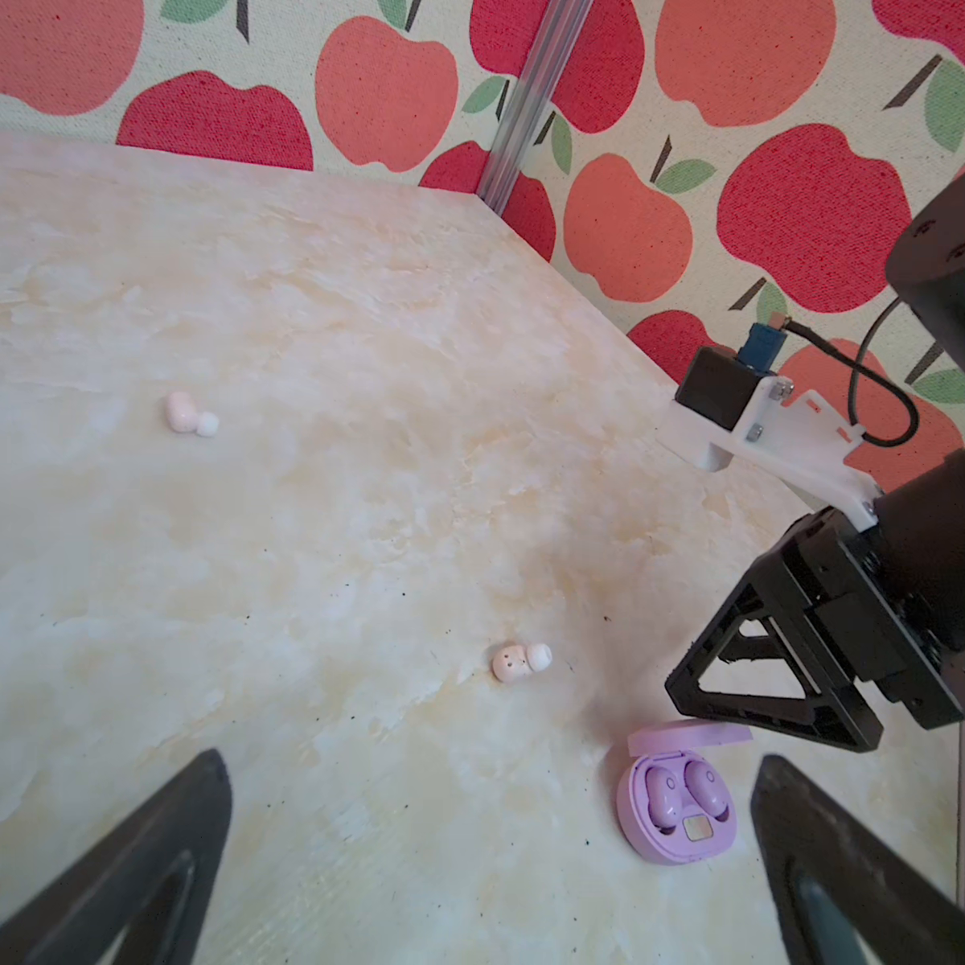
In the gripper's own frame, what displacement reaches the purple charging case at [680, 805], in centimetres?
right 8.2 centimetres; down 13.6 centimetres; forward 8.4 centimetres
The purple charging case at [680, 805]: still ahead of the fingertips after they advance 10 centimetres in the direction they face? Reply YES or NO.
NO
